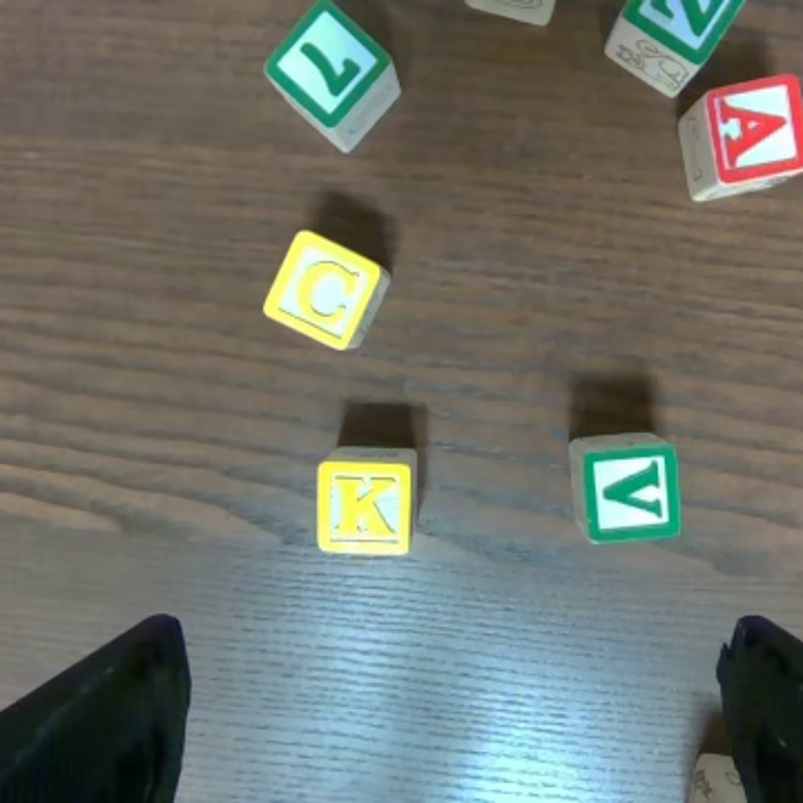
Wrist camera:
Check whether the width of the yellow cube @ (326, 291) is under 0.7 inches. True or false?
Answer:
false
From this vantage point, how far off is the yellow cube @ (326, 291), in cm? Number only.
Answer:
22.9
